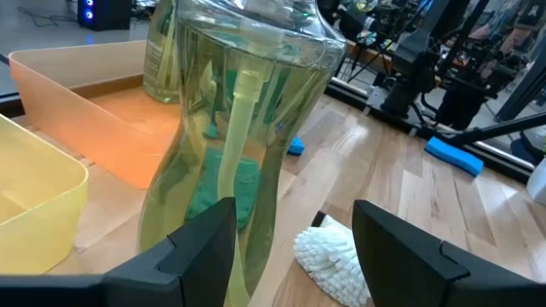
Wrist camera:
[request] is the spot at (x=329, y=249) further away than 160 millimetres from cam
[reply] yes
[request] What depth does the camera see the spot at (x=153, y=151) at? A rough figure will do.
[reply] roughly 275 millimetres
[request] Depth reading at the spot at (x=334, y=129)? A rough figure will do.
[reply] roughly 601 millimetres
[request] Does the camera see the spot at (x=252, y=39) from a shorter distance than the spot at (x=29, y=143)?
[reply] yes
